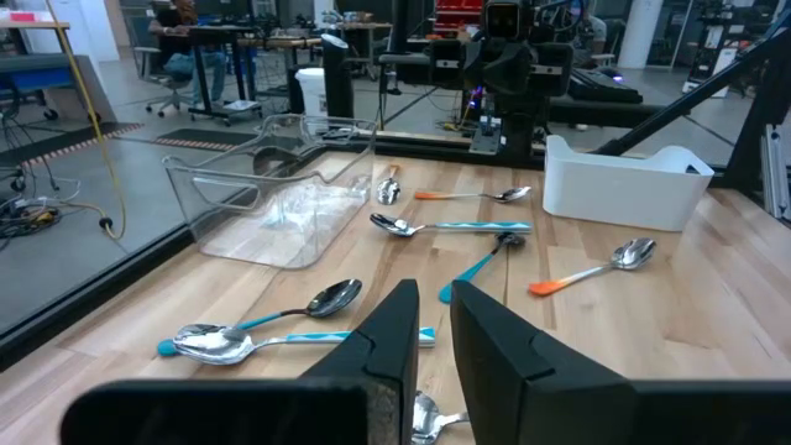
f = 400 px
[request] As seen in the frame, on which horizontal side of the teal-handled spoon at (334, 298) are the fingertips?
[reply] right
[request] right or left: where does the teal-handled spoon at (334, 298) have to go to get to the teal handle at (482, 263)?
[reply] right
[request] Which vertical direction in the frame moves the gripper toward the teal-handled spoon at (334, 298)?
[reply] down
